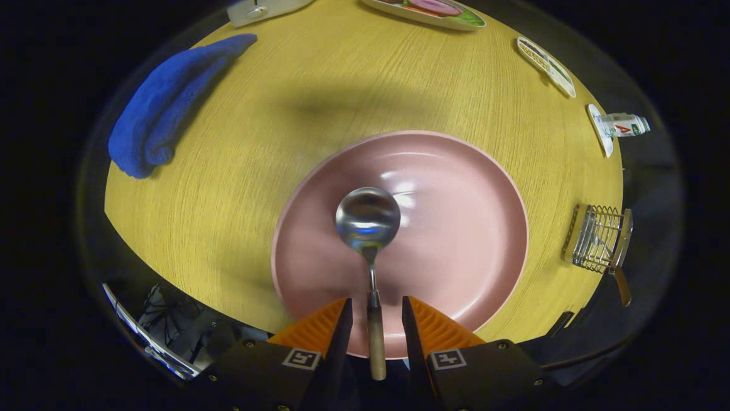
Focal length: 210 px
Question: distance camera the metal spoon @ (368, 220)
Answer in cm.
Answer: 13.7 centimeters

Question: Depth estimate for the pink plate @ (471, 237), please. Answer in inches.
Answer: 6.4 inches

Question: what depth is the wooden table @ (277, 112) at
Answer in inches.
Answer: 6.2 inches

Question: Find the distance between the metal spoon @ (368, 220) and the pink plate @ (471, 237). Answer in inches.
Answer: 3.9 inches

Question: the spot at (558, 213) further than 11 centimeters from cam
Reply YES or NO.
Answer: YES

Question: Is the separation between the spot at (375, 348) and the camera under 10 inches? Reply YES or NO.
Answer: YES

